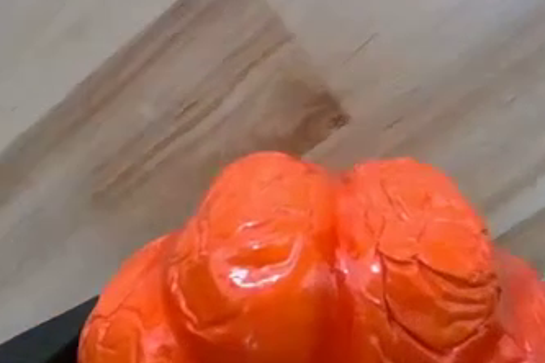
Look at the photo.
Robot, is the glossy orange lobed fruit under 3 inches from your finger tips? Answer: yes
